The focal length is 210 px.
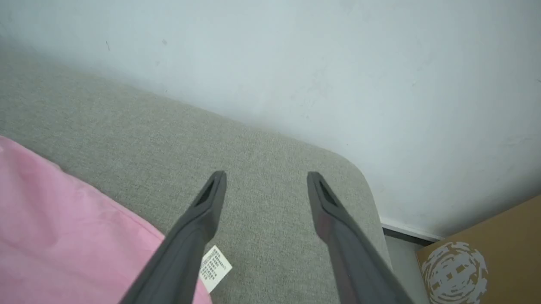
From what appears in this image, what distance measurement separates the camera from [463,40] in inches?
12.56

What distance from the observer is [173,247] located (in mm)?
66

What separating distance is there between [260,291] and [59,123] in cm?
32.8

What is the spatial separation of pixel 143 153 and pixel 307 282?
255mm

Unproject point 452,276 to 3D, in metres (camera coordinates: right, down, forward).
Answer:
(0.499, 0.342, 0.562)

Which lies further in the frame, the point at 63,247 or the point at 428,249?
the point at 428,249

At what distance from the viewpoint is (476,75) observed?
34.9cm

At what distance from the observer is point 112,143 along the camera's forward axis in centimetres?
27.2

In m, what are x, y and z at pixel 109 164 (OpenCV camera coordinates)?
(-0.194, 0.015, 0.249)

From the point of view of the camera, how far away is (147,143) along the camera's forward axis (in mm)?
291

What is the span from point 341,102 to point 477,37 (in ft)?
0.758

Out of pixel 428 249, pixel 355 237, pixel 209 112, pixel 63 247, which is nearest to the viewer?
pixel 355 237

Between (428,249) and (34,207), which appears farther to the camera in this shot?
(428,249)

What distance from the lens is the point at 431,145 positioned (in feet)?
1.537

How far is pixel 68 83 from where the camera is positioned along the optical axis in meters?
0.330

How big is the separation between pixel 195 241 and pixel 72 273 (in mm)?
183

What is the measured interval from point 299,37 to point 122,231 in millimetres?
376

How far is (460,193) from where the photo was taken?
0.553m

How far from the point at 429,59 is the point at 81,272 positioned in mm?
532

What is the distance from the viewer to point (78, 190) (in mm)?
204

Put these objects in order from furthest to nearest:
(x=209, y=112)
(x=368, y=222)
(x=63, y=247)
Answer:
1. (x=209, y=112)
2. (x=368, y=222)
3. (x=63, y=247)

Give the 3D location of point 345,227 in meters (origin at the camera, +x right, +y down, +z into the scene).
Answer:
(0.026, 0.026, 0.074)

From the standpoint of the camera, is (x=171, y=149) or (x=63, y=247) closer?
(x=63, y=247)
